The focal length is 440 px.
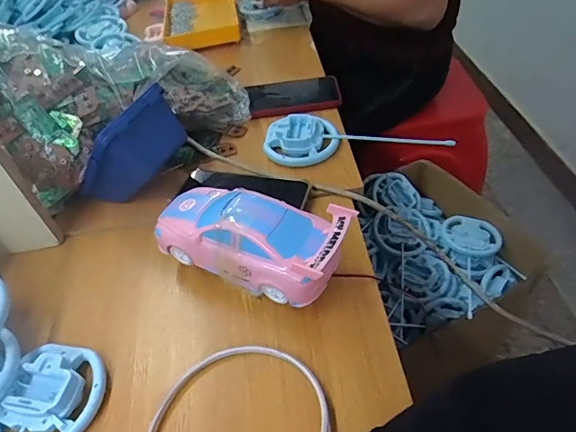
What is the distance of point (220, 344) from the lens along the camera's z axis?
42.3cm

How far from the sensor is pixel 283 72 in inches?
31.17

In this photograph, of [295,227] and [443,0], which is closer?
[295,227]

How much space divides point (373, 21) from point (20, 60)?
0.544 meters

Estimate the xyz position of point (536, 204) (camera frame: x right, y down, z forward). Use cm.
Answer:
(63.3, -2.8, 113.6)

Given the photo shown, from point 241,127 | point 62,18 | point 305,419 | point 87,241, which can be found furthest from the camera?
point 62,18

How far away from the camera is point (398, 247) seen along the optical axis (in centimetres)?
77.8

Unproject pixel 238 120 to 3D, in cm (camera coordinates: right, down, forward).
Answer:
(-7.4, -14.1, 65.9)

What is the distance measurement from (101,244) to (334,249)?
313 millimetres

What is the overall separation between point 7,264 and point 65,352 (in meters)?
0.188

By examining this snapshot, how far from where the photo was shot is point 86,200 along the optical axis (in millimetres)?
582

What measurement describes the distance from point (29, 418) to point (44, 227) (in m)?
0.227

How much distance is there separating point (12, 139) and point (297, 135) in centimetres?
35.2

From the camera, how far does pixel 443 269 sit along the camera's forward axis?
0.746 m

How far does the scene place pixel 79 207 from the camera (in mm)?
576

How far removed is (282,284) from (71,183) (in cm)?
30.8

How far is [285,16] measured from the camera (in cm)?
91.0

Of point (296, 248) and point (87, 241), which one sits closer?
point (296, 248)

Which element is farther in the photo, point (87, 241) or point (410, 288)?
point (410, 288)

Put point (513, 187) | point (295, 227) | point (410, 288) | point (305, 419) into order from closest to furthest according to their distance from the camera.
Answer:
point (305, 419)
point (295, 227)
point (410, 288)
point (513, 187)

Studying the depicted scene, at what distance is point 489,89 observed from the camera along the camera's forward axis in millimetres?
1289

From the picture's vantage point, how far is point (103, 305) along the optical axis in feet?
1.562

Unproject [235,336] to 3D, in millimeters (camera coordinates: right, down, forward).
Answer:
(-51, 118, 427)
